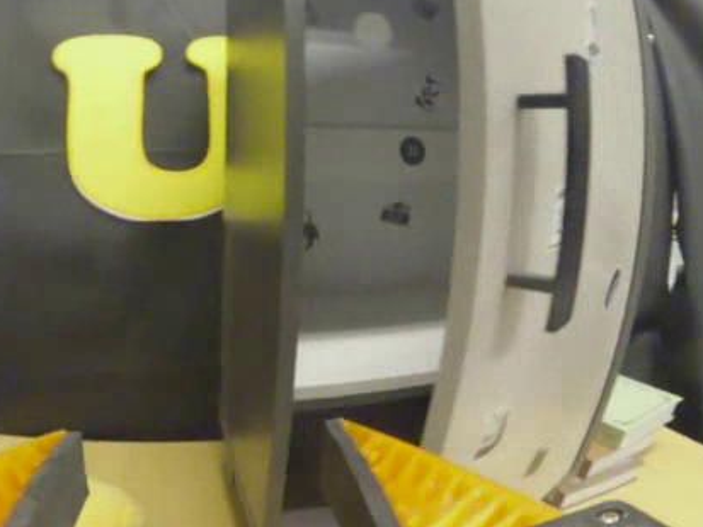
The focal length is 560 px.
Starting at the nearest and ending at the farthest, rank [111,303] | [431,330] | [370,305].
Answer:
[431,330] → [370,305] → [111,303]

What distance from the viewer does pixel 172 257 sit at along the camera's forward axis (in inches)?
34.08

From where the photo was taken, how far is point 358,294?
778 mm

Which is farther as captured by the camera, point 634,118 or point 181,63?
point 181,63

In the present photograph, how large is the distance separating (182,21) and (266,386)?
706mm

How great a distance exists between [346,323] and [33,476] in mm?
547

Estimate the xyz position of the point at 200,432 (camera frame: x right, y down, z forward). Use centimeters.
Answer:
(-26.5, 37.6, 97.0)

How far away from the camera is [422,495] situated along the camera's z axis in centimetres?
12.5

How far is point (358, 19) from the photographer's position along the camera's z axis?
2.358 feet

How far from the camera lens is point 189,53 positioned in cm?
80.1

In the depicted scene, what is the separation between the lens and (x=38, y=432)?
0.846m

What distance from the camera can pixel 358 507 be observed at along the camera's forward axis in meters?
0.127

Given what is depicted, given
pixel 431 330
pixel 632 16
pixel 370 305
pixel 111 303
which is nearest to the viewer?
pixel 632 16

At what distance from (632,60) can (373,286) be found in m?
0.511

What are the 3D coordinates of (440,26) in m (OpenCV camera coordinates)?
(0.158, -0.405, 0.771)

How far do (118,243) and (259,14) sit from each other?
1.701 feet

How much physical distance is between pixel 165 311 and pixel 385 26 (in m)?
0.635

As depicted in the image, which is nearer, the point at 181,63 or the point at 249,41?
the point at 249,41

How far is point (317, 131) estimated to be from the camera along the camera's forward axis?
0.733 metres

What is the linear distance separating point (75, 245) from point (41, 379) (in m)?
0.291

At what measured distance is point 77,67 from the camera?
731 mm

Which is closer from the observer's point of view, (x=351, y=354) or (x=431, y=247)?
(x=351, y=354)

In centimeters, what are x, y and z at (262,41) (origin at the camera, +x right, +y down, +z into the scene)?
(-7.6, -23.6, 46.7)
